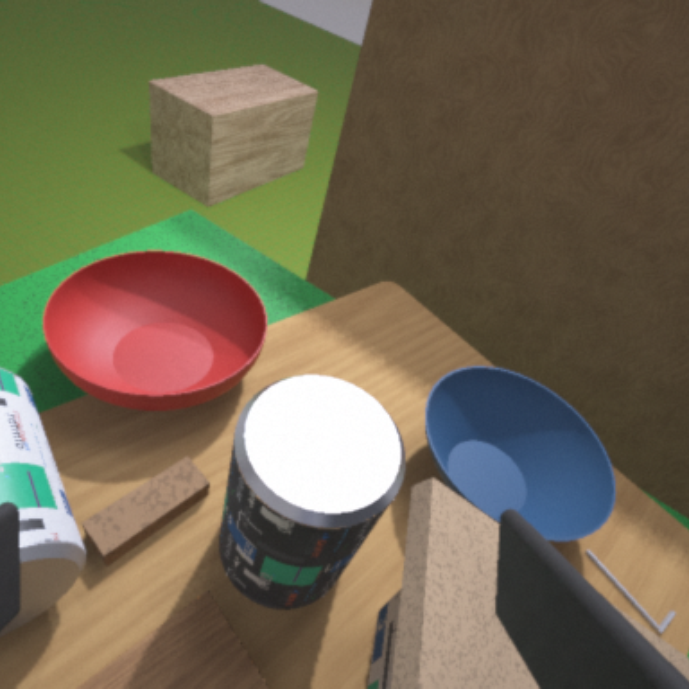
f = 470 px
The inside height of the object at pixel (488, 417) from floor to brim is 4.6 centimetres.
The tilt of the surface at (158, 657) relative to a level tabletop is 0 degrees.
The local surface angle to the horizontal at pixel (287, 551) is 90 degrees.
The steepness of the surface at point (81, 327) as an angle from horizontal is 41 degrees.
